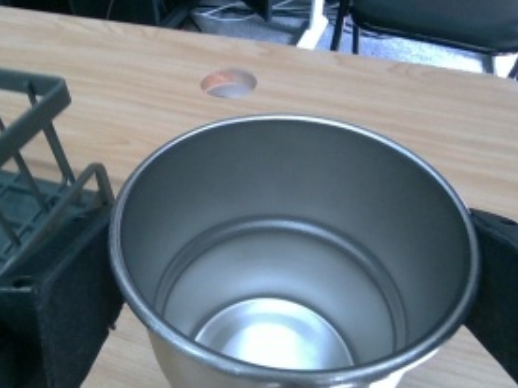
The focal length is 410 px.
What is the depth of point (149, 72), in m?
0.370
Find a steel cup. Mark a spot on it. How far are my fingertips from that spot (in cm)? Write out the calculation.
Where the fingertips would meet: pixel (275, 241), depth ≈ 11.2 cm
Steel cup: pixel (295, 267), depth ≈ 13.5 cm
Forward = object depth − fingertip depth = 13.5 − 11.2 = 2.3 cm
Right of the fingertips ≈ 0.9 cm
Down from the fingertips ≈ 1.0 cm
Total distance = √(forward² + right² + down²) = √(2.3² + 0.9² + 1.0²) = 2.7 cm
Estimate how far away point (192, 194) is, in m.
0.111
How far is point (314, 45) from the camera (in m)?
1.681
